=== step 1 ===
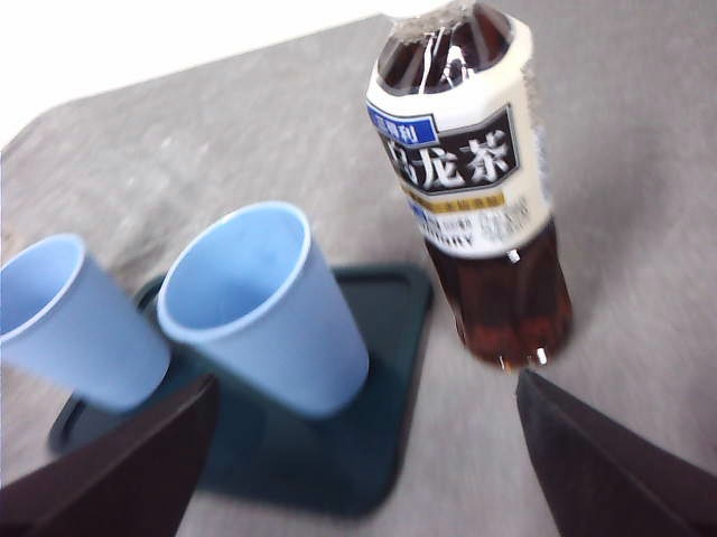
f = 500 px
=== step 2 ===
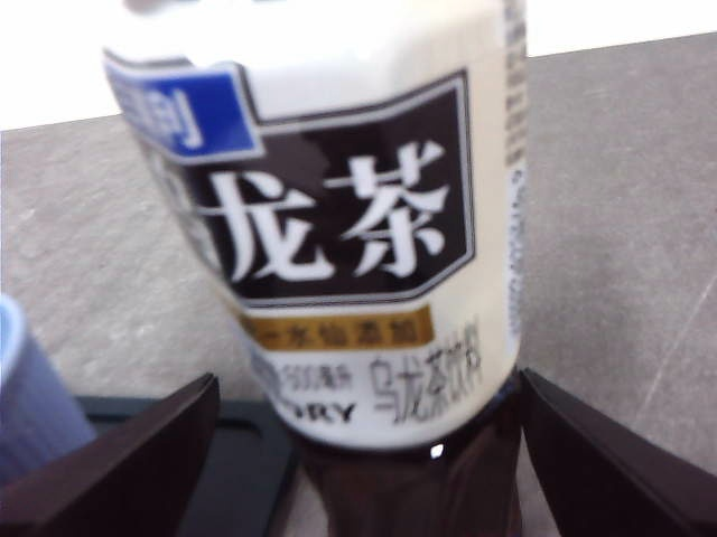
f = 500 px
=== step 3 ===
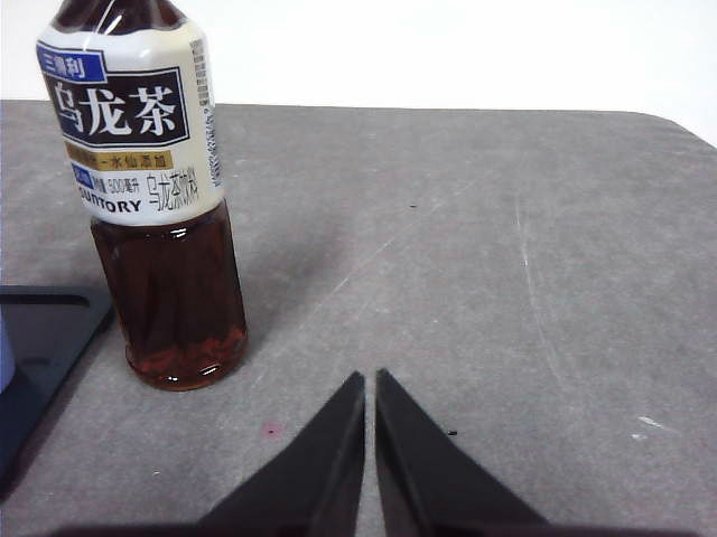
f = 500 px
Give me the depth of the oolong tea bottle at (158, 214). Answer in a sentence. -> The oolong tea bottle at (158, 214) is at a depth of 0.21m.
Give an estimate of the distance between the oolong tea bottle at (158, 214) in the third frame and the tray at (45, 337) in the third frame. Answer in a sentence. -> The oolong tea bottle at (158, 214) in the third frame and the tray at (45, 337) in the third frame are 0.14m apart.
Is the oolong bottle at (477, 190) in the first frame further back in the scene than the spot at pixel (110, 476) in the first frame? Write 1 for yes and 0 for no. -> 1
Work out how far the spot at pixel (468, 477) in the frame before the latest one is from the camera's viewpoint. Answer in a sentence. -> The distance from the camera to the spot at pixel (468, 477) in the frame before the latest one comes out to 0.10m.
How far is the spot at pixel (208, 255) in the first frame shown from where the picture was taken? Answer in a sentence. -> Relative to the camera, the spot at pixel (208, 255) in the first frame shown sits at a depth of 0.28m.
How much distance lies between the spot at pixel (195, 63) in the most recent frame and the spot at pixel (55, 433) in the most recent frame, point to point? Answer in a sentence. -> The vector from the spot at pixel (195, 63) in the most recent frame to the spot at pixel (55, 433) in the most recent frame has a length of 0.18m.
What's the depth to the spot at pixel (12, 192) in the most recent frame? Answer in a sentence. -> The camera is separated from the spot at pixel (12, 192) in the most recent frame by 0.44m.
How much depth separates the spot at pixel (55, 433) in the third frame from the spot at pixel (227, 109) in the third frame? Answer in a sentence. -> The extra depth of the spot at pixel (227, 109) in the third frame over the spot at pixel (55, 433) in the third frame is 0.41m.
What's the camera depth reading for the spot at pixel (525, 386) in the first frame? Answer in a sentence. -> The distance from the camera to the spot at pixel (525, 386) in the first frame is 0.12m.
